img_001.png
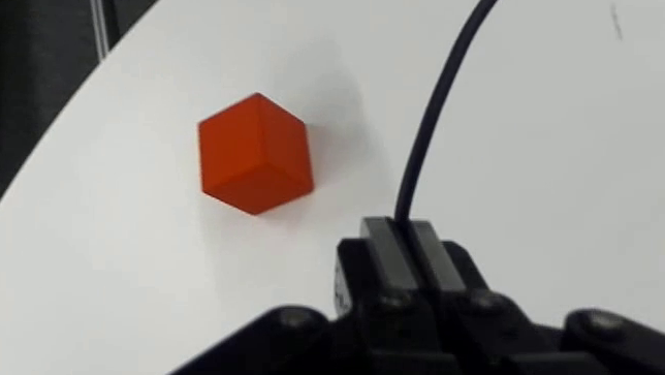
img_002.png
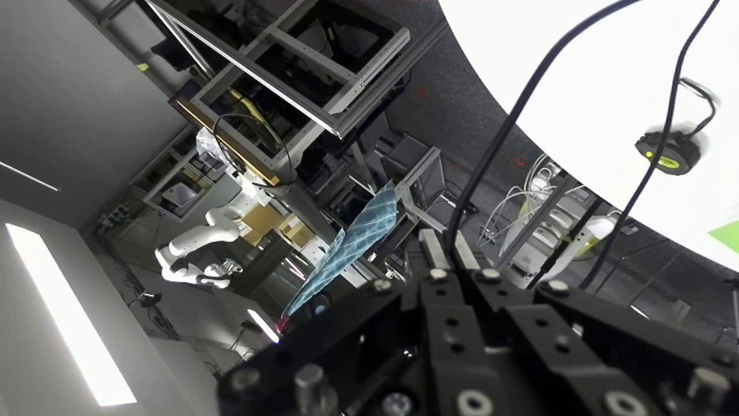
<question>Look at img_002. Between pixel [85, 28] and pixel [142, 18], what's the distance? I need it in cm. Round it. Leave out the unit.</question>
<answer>59</answer>
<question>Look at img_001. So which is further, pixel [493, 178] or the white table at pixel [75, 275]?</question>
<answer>white table at pixel [75, 275]</answer>
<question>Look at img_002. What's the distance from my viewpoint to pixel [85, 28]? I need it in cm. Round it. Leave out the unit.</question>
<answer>392</answer>
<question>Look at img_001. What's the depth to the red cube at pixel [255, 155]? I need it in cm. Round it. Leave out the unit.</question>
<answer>44</answer>
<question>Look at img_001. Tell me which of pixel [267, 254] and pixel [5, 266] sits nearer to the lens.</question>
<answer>pixel [267, 254]</answer>
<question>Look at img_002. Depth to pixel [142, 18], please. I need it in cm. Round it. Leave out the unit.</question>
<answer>433</answer>
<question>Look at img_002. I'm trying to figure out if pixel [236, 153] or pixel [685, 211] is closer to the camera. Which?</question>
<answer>pixel [685, 211]</answer>
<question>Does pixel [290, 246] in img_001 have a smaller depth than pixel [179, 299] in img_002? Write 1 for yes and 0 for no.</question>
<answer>1</answer>
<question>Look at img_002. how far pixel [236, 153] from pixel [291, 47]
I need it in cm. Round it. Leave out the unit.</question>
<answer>105</answer>
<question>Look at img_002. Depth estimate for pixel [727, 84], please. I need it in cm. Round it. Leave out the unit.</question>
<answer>57</answer>
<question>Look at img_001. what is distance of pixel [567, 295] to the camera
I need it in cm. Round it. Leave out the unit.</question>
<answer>36</answer>
